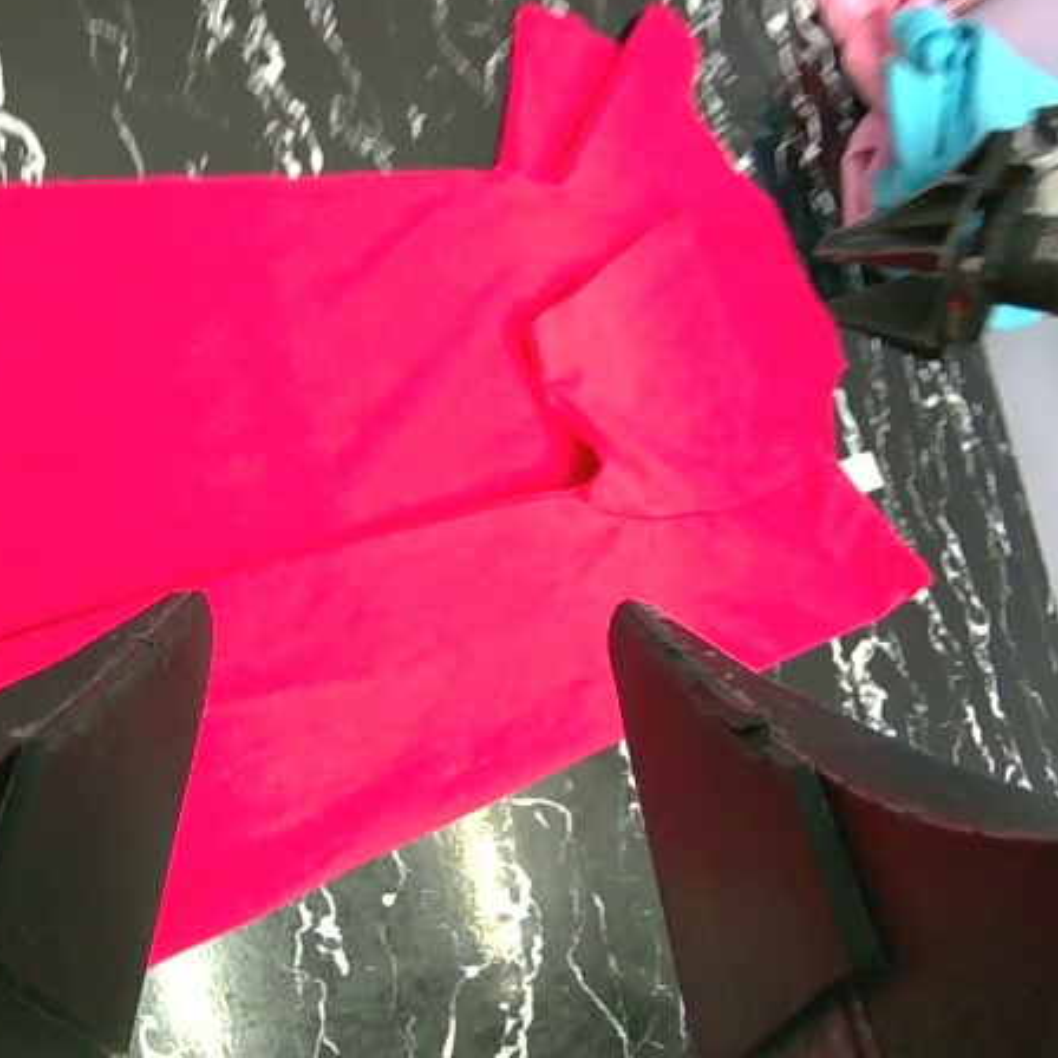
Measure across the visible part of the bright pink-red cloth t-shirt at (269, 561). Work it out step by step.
Physical size ≈ 31.8 cm
Edges: (188, 179), (336, 874)
Apparent size = sqrt((336 - 188)^2 + (874 - 179)^2) = 711 px
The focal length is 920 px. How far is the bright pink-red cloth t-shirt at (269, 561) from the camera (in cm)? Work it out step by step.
Depth = focal length * physical size / apparent size = 920 * 31.8 / 711 = 41.1 cm
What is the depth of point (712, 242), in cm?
58.4
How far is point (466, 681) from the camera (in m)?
0.447
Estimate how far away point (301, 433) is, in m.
0.427
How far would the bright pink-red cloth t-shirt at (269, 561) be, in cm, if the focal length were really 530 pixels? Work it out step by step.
Depth = focal length * physical size / apparent size = 530 * 31.8 / 711 = 23.7 cm
